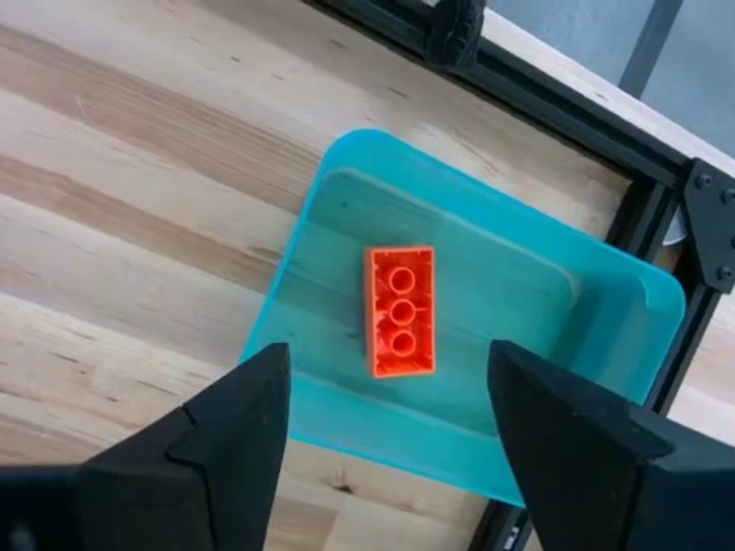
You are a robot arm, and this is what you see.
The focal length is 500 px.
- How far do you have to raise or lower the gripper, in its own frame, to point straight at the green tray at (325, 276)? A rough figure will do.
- down by 4 cm
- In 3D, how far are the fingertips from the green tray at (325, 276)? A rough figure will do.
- 16 cm
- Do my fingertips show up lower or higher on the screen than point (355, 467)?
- higher
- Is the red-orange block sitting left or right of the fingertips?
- right
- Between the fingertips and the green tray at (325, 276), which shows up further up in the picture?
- the green tray at (325, 276)
